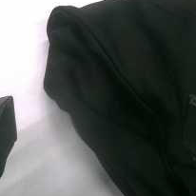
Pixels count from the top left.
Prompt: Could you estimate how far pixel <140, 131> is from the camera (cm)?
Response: 14.5 cm or so.

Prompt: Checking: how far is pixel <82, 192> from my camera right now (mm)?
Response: Its depth is about 122 mm.

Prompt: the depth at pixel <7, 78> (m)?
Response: The depth is 0.134 m.

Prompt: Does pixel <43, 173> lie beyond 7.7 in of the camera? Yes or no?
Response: No.

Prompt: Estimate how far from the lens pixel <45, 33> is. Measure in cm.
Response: Roughly 15.0 cm from the viewpoint.

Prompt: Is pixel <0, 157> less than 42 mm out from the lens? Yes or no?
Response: No.

